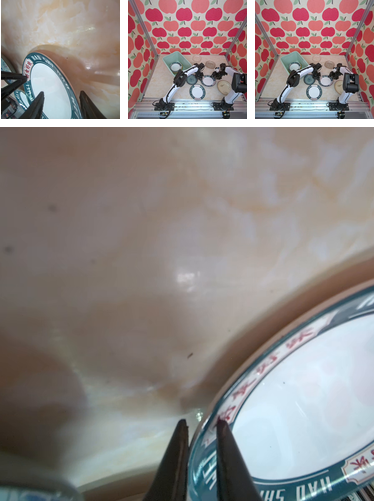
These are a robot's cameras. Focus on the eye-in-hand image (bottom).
- How far ahead of the fingertips, along the gripper's axis, is the plate at (328, 402)?
- Close to 0.03 metres.
- Looking at the image, how far left or right of the fingertips is the plate at (328, 402)?
- Around 0.08 metres right.
